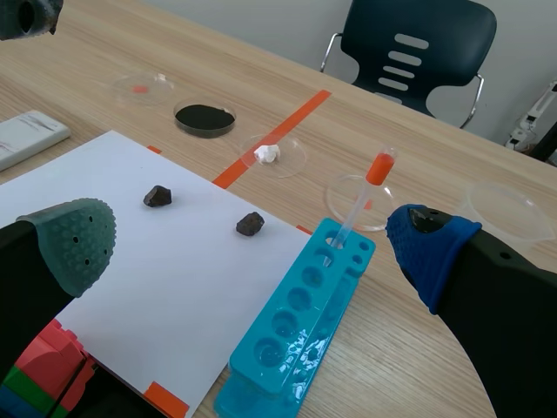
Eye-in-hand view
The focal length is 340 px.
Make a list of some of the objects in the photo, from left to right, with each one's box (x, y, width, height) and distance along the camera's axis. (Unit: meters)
- white plastic device: [0, 111, 70, 61]; 0.387 m
- white paper sheet: [0, 131, 308, 287]; 0.327 m
- green toy block: [3, 366, 65, 52]; 0.188 m
- red toy block: [16, 320, 78, 91]; 0.207 m
- clear petri dish: [112, 72, 62, 34]; 0.521 m
- dark rock: [144, 185, 28, 22]; 0.358 m
- petri dish with black powder: [174, 97, 62, 41]; 0.488 m
- blue test tube rack: [214, 219, 161, 199]; 0.204 m
- dark rock: [236, 212, 29, 24]; 0.351 m
- clear petri dish: [238, 134, 69, 45]; 0.463 m
- dark blue chair: [320, 0, 177, 128]; 1.116 m
- clear petri dish: [325, 175, 73, 57]; 0.426 m
- plastic pipette: [331, 147, 66, 101]; 0.229 m
- clear petri dish: [457, 182, 98, 71]; 0.461 m

